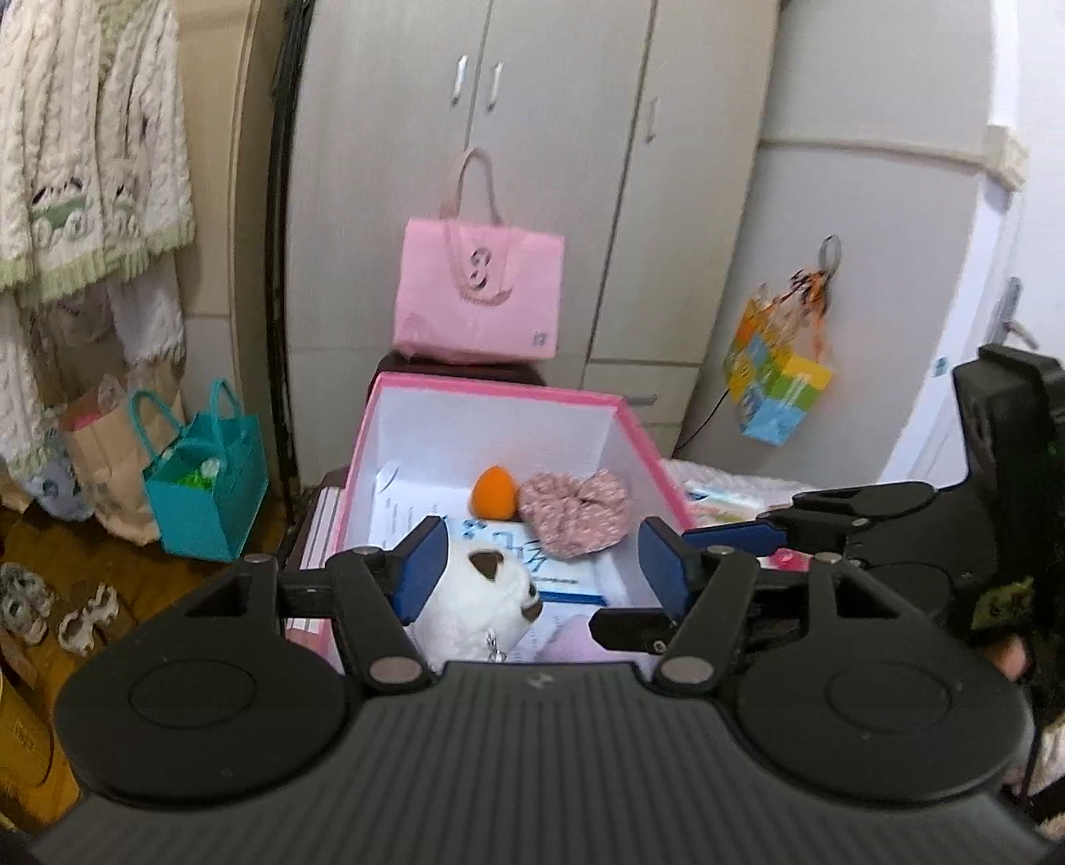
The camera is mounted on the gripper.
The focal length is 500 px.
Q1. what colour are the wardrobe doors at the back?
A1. pale grey

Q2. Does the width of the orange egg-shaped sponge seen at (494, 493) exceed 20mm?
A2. yes

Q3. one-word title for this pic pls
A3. Bedroom

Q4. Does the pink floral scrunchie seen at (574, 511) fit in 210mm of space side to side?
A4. yes

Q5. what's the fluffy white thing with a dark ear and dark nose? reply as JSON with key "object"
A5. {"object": "plush toy"}

